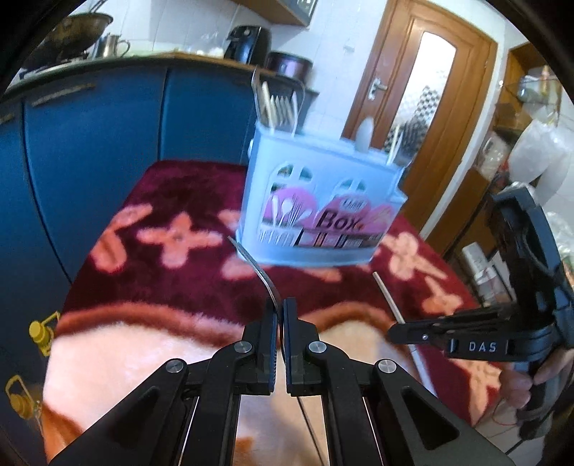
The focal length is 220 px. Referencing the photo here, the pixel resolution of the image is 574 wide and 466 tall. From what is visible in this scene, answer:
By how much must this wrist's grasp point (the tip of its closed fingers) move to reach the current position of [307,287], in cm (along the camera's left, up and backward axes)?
(-2.6, -0.8, -9.8)

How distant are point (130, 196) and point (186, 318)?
236 millimetres

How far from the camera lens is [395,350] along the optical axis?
0.184 metres

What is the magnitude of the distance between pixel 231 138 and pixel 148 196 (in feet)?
2.095

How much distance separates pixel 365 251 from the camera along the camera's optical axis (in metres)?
0.282

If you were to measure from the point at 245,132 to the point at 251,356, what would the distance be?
977 millimetres

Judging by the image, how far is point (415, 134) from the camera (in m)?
1.187

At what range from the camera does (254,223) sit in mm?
219

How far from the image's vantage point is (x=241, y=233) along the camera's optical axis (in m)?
0.242

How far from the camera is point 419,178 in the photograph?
1.333 metres

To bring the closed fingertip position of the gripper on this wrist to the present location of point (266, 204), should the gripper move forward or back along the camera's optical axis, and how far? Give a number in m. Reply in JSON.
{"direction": "forward", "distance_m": 0.073}

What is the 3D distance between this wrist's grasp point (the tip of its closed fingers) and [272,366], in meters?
0.059

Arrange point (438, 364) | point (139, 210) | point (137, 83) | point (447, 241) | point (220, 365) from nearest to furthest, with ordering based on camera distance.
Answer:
point (220, 365)
point (438, 364)
point (139, 210)
point (137, 83)
point (447, 241)

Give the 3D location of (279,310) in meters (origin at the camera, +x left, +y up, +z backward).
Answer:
(0.002, -0.032, -0.108)

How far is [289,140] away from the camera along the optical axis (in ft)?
0.543

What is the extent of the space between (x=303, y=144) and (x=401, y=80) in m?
1.543

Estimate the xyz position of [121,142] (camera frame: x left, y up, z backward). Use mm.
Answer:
(389, 250, -389)

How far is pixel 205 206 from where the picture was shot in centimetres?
30.3

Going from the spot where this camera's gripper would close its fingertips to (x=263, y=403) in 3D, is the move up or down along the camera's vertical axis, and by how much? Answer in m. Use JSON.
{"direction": "down", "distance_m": 0.076}

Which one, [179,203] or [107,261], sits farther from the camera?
[179,203]

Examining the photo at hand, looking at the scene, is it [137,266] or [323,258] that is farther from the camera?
[323,258]

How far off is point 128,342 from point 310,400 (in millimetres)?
144

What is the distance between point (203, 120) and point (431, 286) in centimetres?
76.0

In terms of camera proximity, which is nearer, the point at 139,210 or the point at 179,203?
the point at 139,210

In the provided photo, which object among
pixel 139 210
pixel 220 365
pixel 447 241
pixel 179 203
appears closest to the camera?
pixel 220 365

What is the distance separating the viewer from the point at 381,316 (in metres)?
0.216

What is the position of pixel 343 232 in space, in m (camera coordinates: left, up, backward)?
(-0.068, 0.015, -0.241)
